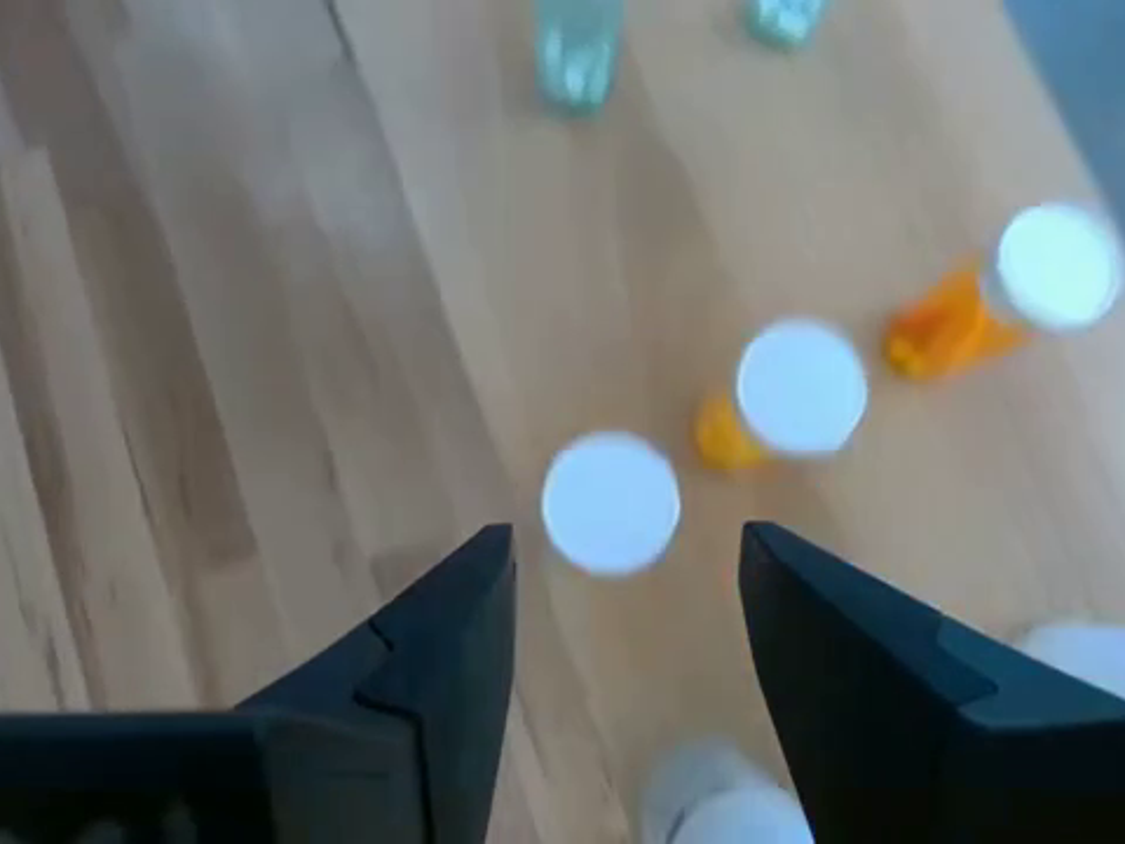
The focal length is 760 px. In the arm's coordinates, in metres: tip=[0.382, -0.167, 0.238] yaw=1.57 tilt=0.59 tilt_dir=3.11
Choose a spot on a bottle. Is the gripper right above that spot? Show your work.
Bottle: at (1030, 291)
Where the gripper would land: (621, 561)
Error right in the image ≈ 0.084 m
Error up in the image ≈ 0.055 m
Image right, in the arm's axes = (cos(yaw), sin(yaw)) = (cos(1.57), sin(1.57)) = (0.001, 1.000)
Image up, in the arm's axes = (-sin(yaw), cos(yaw)) = (-1.000, 0.001)
Move = error right * image right + error up * image up = 0.084 * (0.001, 1.000) + 0.055 * (-1.000, 0.001) = (-0.055, 0.084) m
New position = tip + move = (0.382, -0.167) + (-0.055, 0.084) = (0.327, -0.083) m
Distance to move = sqrt((-0.055)^2 + 0.084^2) = 0.100 m
Lined up (within 0.02 m)? 0.100 >= 0.02, so no
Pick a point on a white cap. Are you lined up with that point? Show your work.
White cap: at (612, 481)
Where the gripper would land: (621, 561)
Error right in the image ≈ -0.002 m
Error up in the image ≈ 0.015 m
Image right, in the arm's axes = (cos(yaw), sin(yaw)) = (cos(1.57), sin(1.57)) = (0.001, 1.000)
Image up, in the arm's axes = (-sin(yaw), cos(yaw)) = (-1.000, 0.001)
Move = error right * image right + error up * image up = -0.002 * (0.001, 1.000) + 0.015 * (-1.000, 0.001) = (-0.015, -0.002) m
New position = tip + move = (0.382, -0.167) + (-0.015, -0.002) = (0.367, -0.169) m
Distance to move = sqrt((-0.015)^2 + (-0.002)^2) = 0.015 m
Lined up (within 0.02 m)? 0.015 < 0.02, so yes
